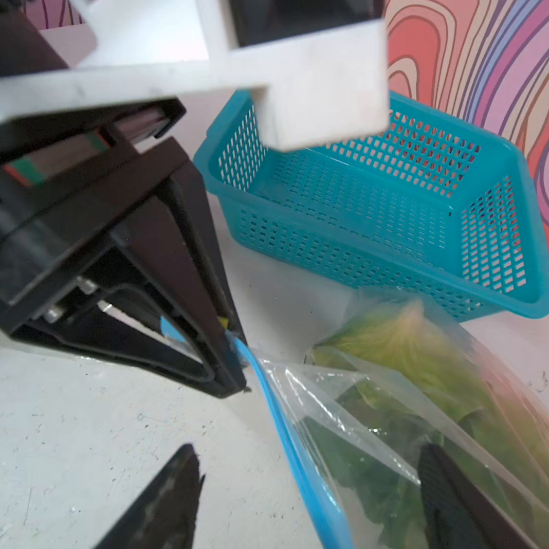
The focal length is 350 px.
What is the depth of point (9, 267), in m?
0.081
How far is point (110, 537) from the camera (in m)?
0.063
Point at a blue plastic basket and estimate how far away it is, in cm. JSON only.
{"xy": [407, 208], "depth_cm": 50.5}
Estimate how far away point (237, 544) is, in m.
0.258
